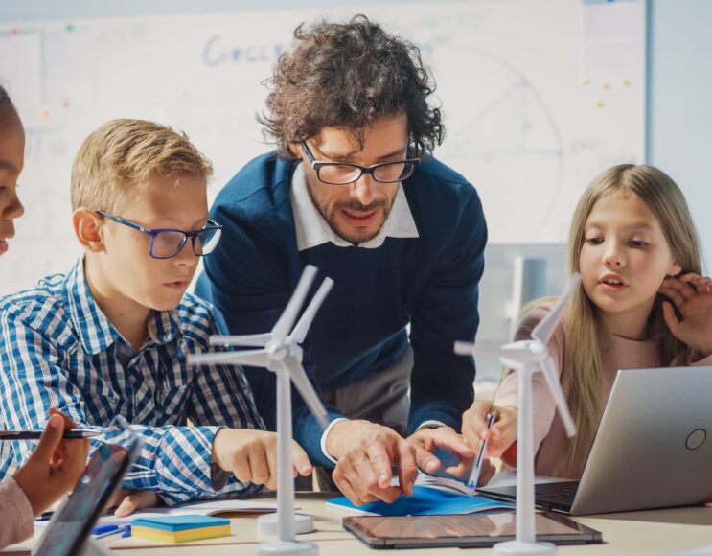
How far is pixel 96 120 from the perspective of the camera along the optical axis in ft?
13.0

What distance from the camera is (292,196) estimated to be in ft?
6.53

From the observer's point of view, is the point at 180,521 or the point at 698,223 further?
the point at 698,223

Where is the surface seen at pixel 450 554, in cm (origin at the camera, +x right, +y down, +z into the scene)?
(12, 34, 123)

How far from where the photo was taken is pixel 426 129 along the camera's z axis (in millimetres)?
2004

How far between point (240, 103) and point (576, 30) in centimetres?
128

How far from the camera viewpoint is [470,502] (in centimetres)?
153

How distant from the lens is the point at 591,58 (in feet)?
12.2

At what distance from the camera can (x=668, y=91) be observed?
369 cm

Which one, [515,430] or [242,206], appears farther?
[242,206]

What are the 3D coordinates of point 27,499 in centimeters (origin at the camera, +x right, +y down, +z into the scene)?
(-41, 28, 127)

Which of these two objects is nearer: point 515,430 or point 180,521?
point 180,521

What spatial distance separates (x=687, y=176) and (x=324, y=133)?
2.19m

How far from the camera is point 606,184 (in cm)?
213

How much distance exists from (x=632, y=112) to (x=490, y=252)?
719mm

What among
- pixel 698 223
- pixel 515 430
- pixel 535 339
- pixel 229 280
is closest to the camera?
pixel 535 339

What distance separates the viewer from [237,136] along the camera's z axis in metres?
3.92

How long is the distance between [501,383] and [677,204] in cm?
53

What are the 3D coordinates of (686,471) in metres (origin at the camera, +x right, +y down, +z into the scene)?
(0.50, 0.29, 1.52)

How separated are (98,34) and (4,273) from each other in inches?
39.4

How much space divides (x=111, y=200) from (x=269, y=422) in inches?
20.3

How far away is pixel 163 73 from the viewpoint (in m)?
3.96

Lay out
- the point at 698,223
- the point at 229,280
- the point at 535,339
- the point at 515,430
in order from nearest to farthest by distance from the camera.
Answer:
the point at 535,339
the point at 515,430
the point at 229,280
the point at 698,223
